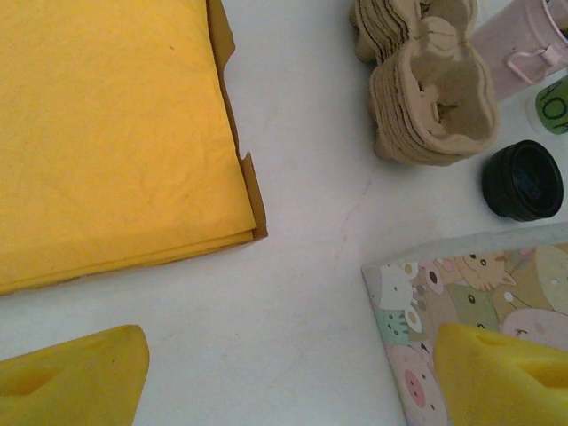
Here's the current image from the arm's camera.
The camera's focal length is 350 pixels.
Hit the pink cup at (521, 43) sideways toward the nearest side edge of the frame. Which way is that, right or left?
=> Right
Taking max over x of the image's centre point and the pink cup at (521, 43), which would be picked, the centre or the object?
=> The object
